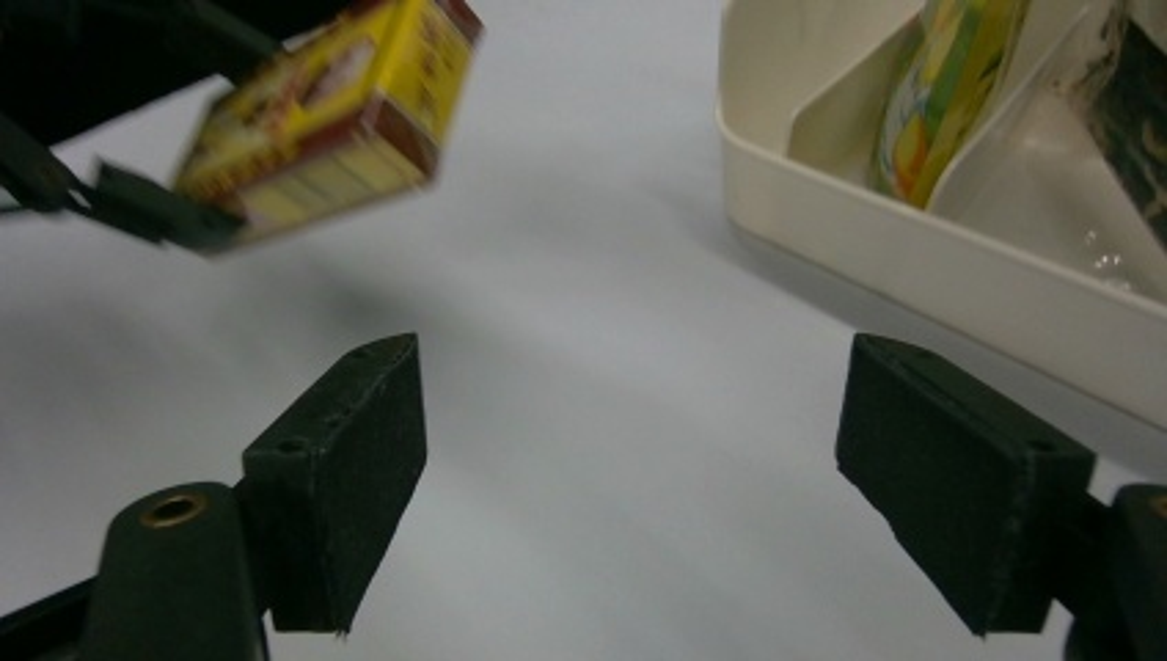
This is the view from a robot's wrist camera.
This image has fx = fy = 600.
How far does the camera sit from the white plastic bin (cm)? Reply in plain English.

Somewhere near 23.5 centimeters.

